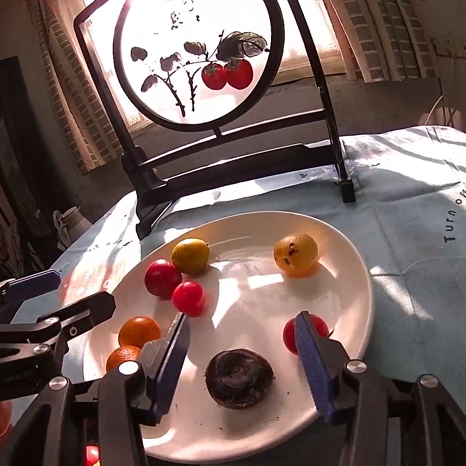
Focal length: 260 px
Vertical direction in the photo, the dark brown fruit at (239, 378) to the small red tomato at (188, 298): up.
The white oval plate at (356, 273), when compared with the small red tomato at (188, 298) in the photo, sits on the right.
The dark brown fruit at (239, 378), when compared with the white oval plate at (356, 273) in the photo, sits on the left.
the dark brown fruit at (239, 378) is the destination; in depth from the camera, the small red tomato at (188, 298) goes closer
The way the dark brown fruit at (239, 378) must go, vertically in the frame, to land at the white oval plate at (356, 273) is up.
